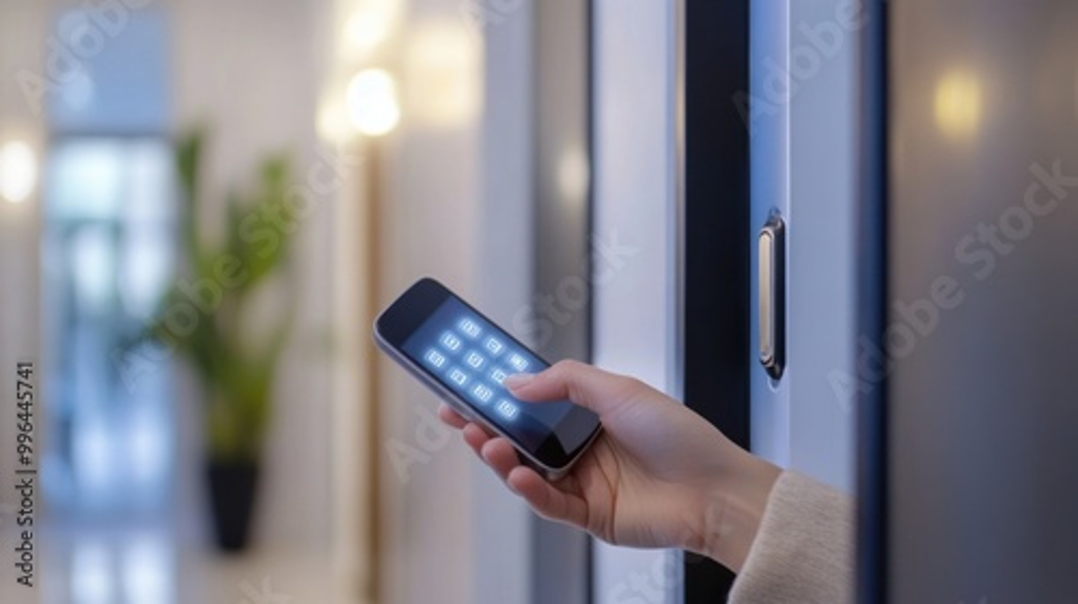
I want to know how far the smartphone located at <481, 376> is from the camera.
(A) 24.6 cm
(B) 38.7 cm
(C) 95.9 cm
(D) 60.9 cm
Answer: (C) 95.9 cm
